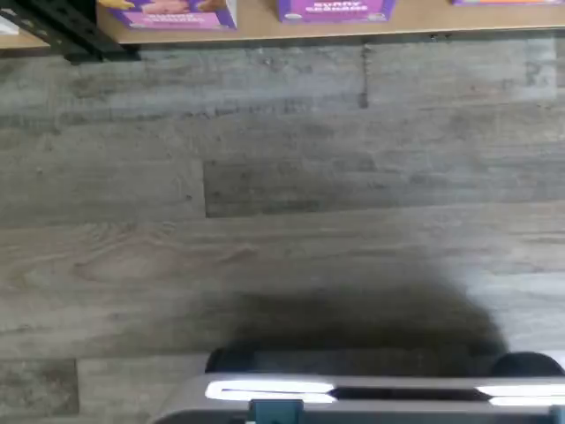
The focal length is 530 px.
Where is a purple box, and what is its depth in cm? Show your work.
Location: (138, 13)
Endpoints: (113, 15), (236, 15)
Span in pixels = 236 - 113 = 123 px
Physical span ≈ 14.1 cm
Depth = focal length * physical span / span in pixels = 530 * 14.1 / 123 = 60.8 cm
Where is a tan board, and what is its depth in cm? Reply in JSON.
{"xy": [415, 15], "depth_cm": 67.9}
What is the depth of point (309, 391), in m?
0.483
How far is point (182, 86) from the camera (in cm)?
76.6
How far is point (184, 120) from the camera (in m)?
0.767
